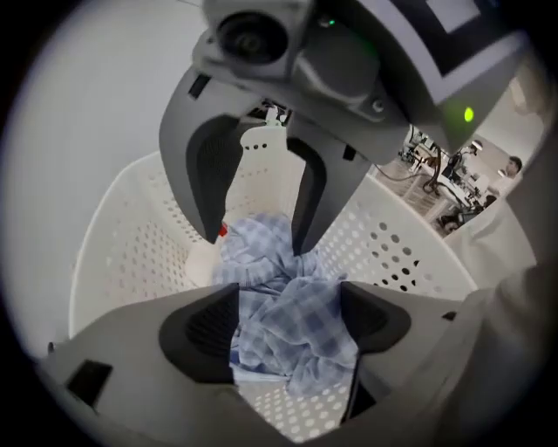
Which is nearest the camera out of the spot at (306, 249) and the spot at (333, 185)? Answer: the spot at (333, 185)
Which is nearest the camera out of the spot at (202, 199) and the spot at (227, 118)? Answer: the spot at (227, 118)
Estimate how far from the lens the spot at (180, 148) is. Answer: 7.1 cm
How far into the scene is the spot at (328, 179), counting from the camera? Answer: 8.8 cm
